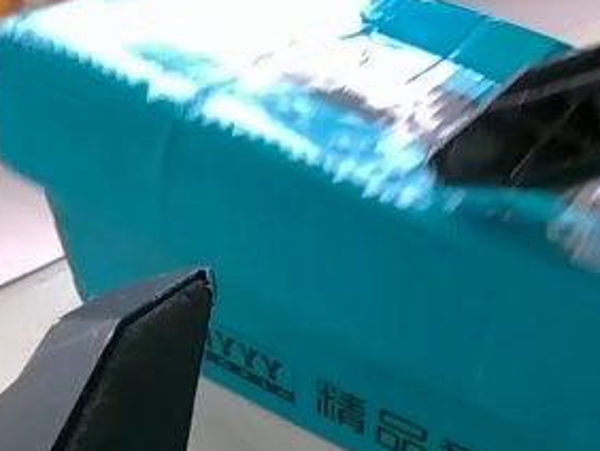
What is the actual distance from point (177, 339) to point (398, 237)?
0.081m

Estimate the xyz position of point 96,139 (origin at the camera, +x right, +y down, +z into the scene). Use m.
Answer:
(-0.045, -0.019, 0.200)

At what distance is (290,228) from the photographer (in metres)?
0.181

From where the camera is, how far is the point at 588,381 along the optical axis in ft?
0.527

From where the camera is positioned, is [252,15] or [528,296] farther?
[252,15]

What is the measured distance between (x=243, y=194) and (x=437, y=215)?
0.044 m

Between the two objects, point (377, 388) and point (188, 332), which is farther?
point (377, 388)

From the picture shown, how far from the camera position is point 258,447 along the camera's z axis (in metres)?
0.240

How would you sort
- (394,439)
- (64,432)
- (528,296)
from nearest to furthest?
(64,432), (528,296), (394,439)

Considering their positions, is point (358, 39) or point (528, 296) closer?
point (528, 296)

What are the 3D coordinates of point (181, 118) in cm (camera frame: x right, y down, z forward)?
(-2.4, -2.3, 18.4)

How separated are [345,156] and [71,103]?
0.067 metres

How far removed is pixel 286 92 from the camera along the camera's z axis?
192 mm

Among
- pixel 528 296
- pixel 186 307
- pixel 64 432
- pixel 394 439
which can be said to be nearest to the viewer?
pixel 64 432

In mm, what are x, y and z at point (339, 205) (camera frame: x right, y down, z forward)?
(8, -4, 171)

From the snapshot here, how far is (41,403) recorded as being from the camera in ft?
0.237

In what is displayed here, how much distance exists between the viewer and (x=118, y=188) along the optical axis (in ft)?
0.669

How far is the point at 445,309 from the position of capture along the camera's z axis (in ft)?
0.560

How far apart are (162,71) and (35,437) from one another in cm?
13.5

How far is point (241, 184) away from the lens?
183 mm

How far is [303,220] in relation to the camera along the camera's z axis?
0.178 metres

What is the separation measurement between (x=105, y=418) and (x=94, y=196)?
14.2 centimetres
